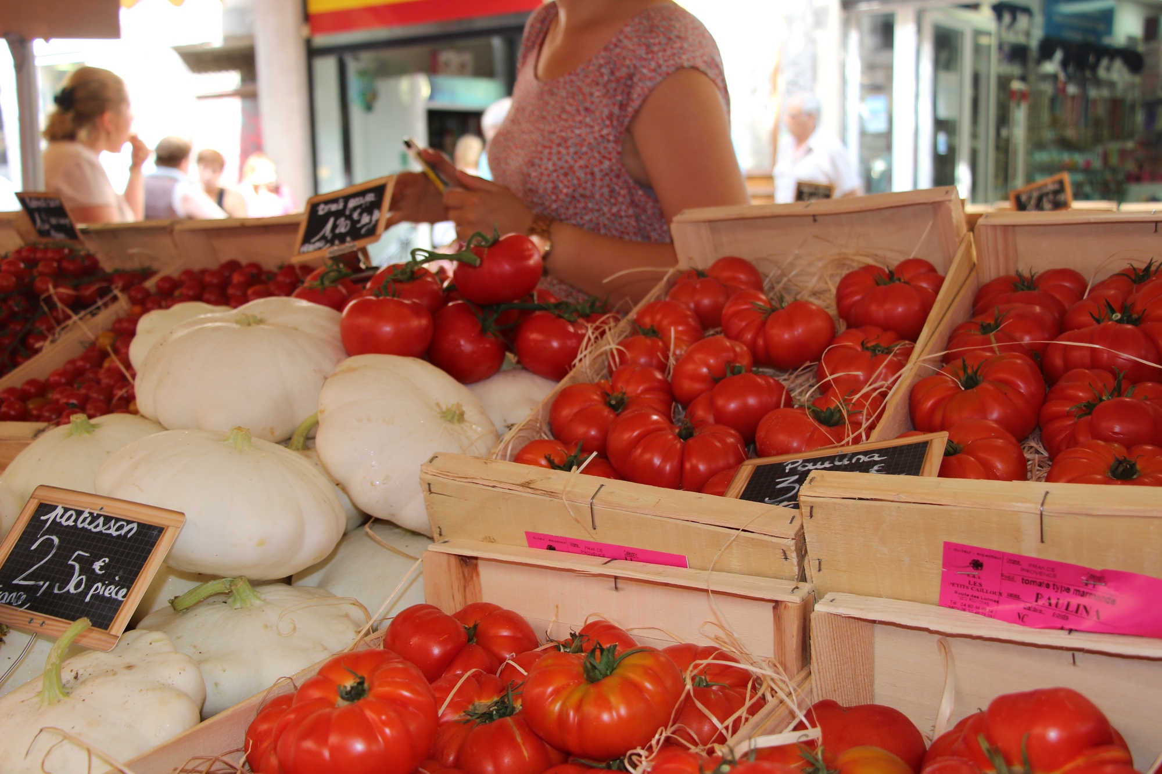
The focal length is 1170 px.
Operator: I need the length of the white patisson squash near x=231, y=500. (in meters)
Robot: 0.175
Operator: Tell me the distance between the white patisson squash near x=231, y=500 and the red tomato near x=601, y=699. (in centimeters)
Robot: 34.1
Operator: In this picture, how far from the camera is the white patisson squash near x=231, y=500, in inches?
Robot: 32.9
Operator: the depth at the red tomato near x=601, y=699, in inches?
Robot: 25.0
